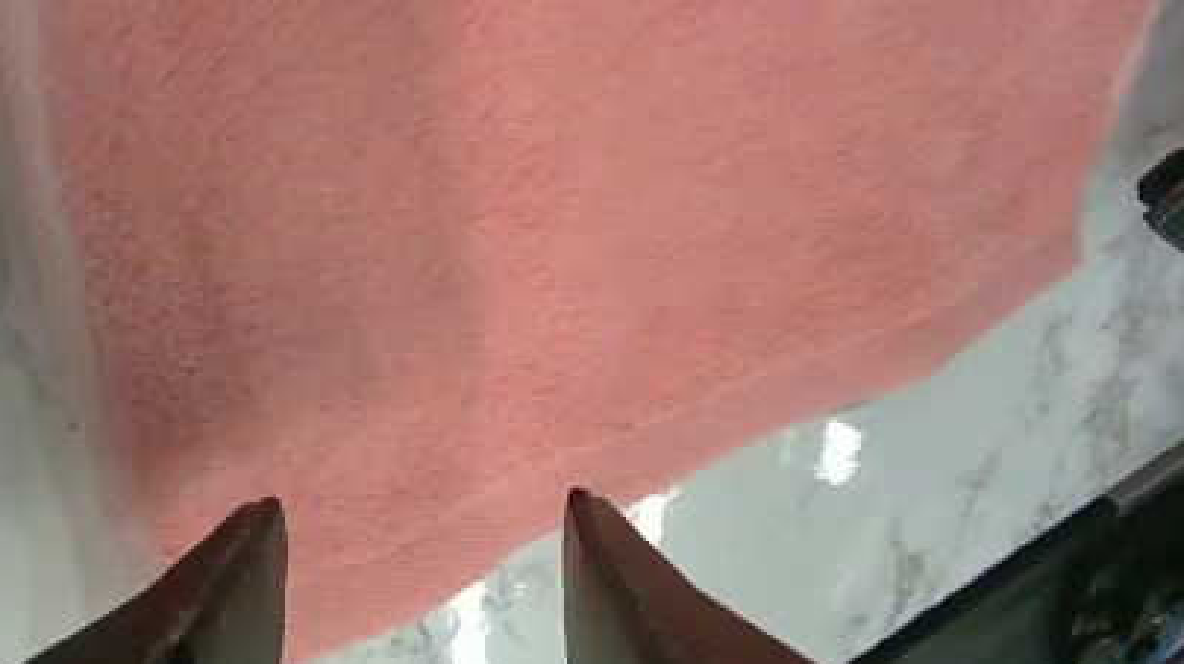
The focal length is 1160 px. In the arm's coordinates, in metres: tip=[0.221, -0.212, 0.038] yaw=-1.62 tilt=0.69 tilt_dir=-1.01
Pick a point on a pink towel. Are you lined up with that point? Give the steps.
Pink towel: at (542, 83)
Going straight down, the gripper lands at: (322, 440)
Gap right in the picture ≈ 0.038 m
Gap up in the picture ≈ 0.047 m
Picture right, in the arm's axes = (cos(yaw), sin(yaw)) = (cos(-1.62), sin(-1.62)) = (-0.049, -0.999)
Picture up, in the arm's axes = (-sin(yaw), cos(yaw)) = (0.999, -0.049)
Move = gap right * picture right + gap up * picture up = 0.038 * (-0.049, -0.999) + 0.047 * (0.999, -0.049) = (0.045, -0.040) m
Target = tip + move = (0.221, -0.212) + (0.045, -0.040) = (0.266, -0.252) m
Distance to move = sqrt(0.045^2 + (-0.040)^2) = 0.060 m
Lined up (within 0.02 m)? 0.060 >= 0.02, so no
